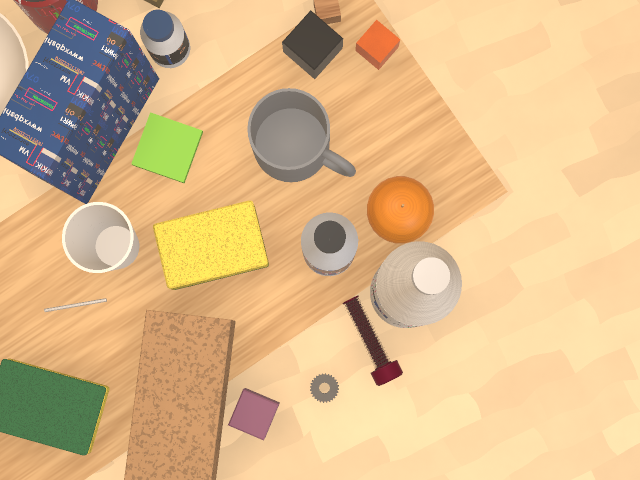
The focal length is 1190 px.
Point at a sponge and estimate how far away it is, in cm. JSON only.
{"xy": [50, 406], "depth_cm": 122.4}
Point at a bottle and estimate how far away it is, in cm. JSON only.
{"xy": [165, 38], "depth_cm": 119.2}
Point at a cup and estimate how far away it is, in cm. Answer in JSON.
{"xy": [99, 238], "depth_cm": 126.1}
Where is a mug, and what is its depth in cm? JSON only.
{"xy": [293, 137], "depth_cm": 127.0}
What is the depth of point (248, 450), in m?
1.246
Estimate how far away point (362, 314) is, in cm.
123.6
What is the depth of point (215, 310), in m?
1.258
